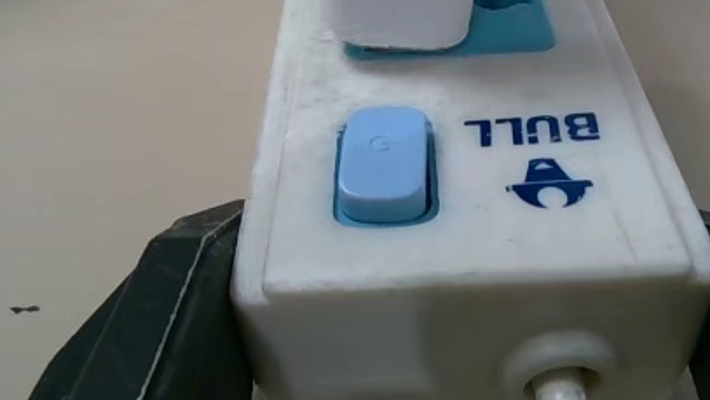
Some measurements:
Would the power strip need to be nudged right or left to be horizontally centred in the image? Answer in JSON.
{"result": "left"}
Horizontal position check: is the blue switch right or left of the power strip in the image? Answer in JSON.
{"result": "left"}
To land on the blue switch, should the power strip move up or down on screen? Answer in JSON.
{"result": "up"}
From what you can see, is the blue switch too wide to fit between fingers opened to 25 mm? Answer in JSON.
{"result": false}
